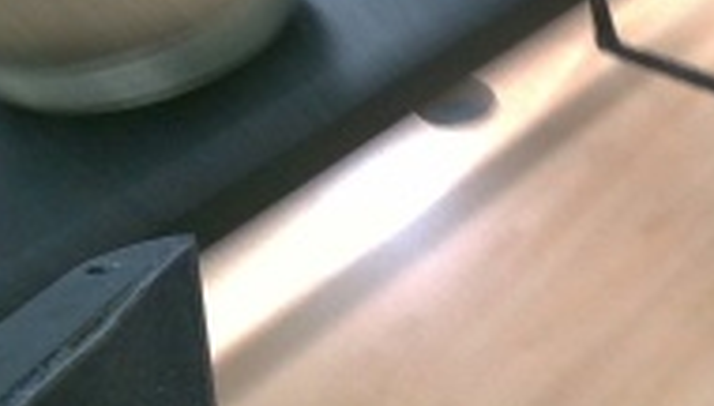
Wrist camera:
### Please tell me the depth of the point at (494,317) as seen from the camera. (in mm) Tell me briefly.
Looking through the camera, the point at (494,317) is about 363 mm away.

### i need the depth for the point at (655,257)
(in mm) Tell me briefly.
Seen from the camera, the point at (655,257) lies at a depth of 366 mm.

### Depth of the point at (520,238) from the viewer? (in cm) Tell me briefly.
The camera sees the point at (520,238) at a depth of 39.4 cm.

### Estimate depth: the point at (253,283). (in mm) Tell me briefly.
Along the camera's viewing axis, the point at (253,283) is 413 mm out.

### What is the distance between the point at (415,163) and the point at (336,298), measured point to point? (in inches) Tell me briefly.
A string stretched from the point at (415,163) to the point at (336,298) would measure 4.0 in.

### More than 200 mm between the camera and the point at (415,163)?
yep

